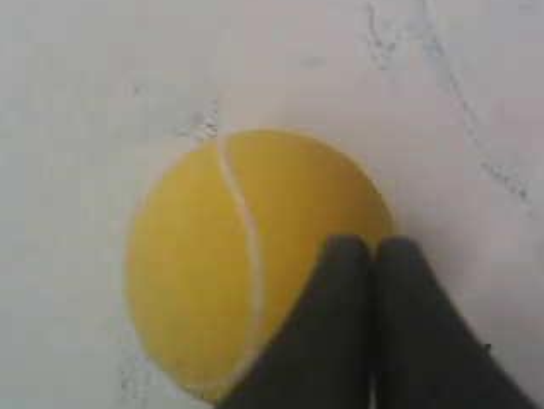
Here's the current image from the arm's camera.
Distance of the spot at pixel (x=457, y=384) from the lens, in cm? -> about 8.6 cm
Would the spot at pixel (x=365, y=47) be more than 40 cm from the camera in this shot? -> no
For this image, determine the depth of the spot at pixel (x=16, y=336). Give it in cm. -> about 22.3 cm
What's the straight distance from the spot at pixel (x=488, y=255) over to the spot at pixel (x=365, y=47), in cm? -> about 6.4 cm
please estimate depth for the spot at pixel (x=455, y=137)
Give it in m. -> about 0.219 m
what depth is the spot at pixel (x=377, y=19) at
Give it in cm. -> about 21.6 cm
